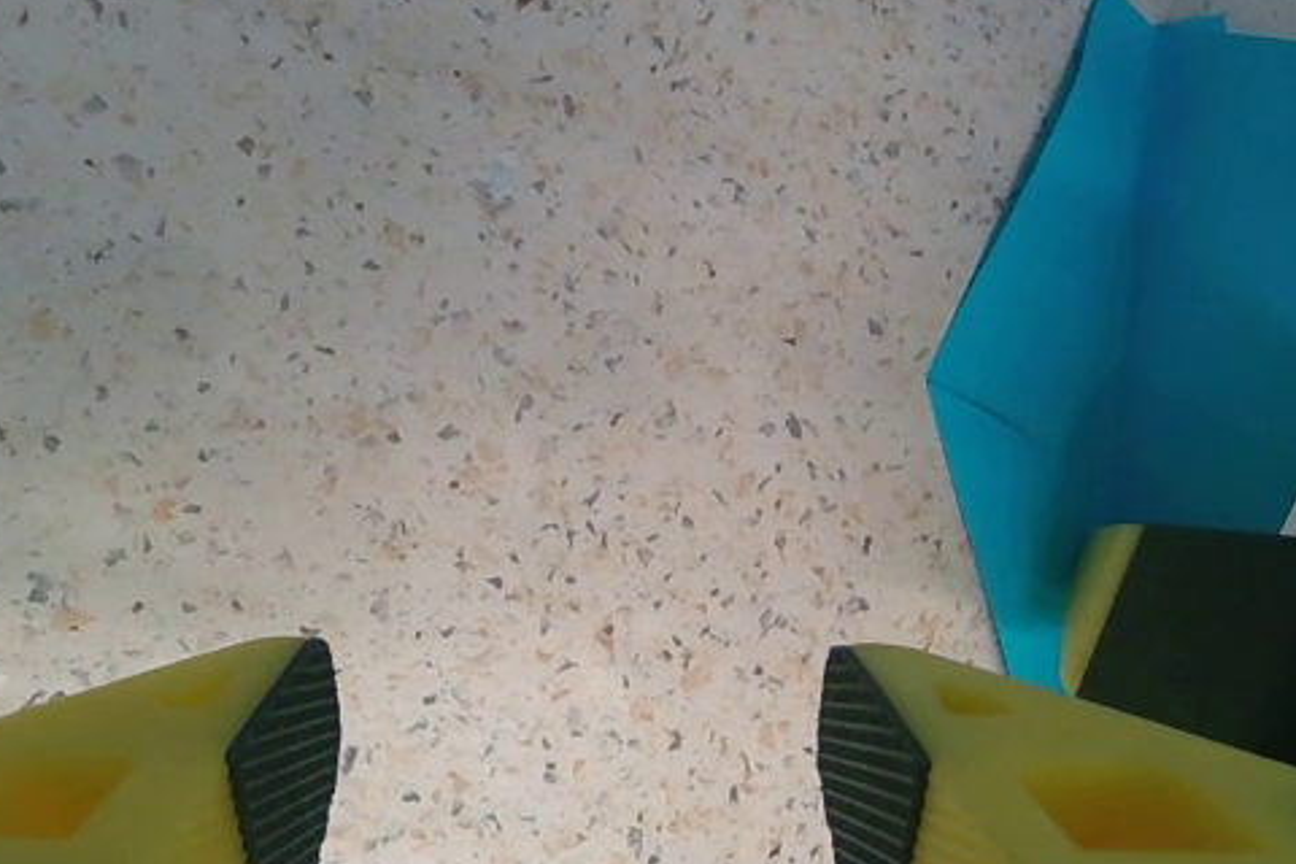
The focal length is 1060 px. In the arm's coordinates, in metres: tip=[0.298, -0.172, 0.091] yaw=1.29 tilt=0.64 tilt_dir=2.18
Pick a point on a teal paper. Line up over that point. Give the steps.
Teal paper: pixel (1148, 355)
Where the gripper would land: (364, 527)
Gap right in the picture ≈ 0.170 m
Gap up in the picture ≈ 0.026 m
Picture right, in the arm's axes = (cos(yaw), sin(yaw)) = (cos(1.29), sin(1.29)) = (0.277, 0.961)
Picture up, in the arm's axes = (-sin(yaw), cos(yaw)) = (-0.961, 0.277)
Move = gap right · picture right + gap up · picture up = 0.170 · (0.277, 0.961) + 0.026 · (-0.961, 0.277) = (0.022, 0.171) m
New position = tip + move = (0.298, -0.172) + (0.022, 0.171) = (0.320, -0.001) m
Distance to move = √(0.022² + 0.171²) = 0.172 m
Lined up already (within 0.02 m)? 0.172 ≥ 0.02, so no
